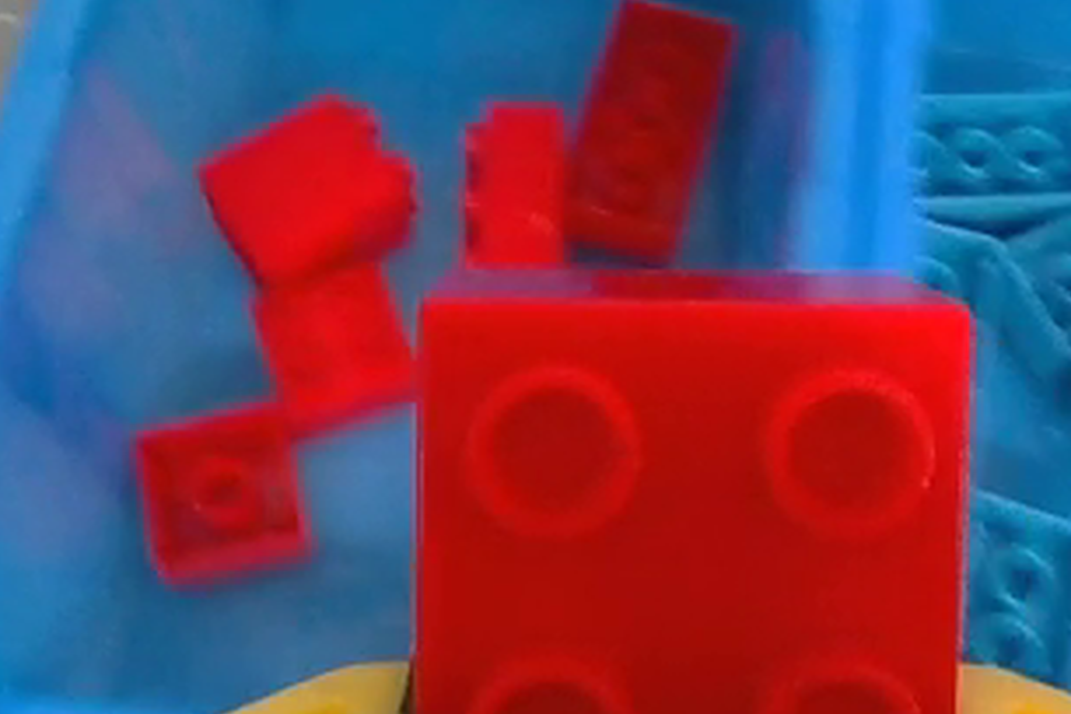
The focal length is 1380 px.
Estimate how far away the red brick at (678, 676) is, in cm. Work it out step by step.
True size ≈ 3.0 cm
Edge pixels: (415, 669), (954, 684)
Size in pixels = sqrt((954 - 415)^2 + (684 - 669)^2) = 539 px
Distance from the camera = focal length * true size / size in pixels = 1380 * 3.0 / 539 = 7.7 cm
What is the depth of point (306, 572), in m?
0.313
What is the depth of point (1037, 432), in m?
0.339
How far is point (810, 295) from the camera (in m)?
0.077
